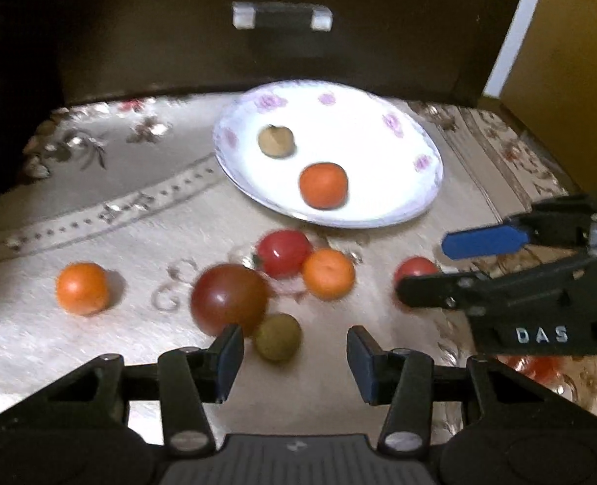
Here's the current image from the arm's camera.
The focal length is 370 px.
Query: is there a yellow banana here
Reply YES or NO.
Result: NO
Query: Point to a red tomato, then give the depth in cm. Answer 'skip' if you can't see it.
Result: (284, 252), 21.2 centimetres
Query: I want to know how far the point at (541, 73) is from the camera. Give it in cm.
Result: ~69.7 centimetres
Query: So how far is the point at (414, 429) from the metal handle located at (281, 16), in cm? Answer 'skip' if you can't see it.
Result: ~32.2 centimetres
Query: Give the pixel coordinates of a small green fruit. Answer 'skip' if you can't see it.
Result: (277, 337)
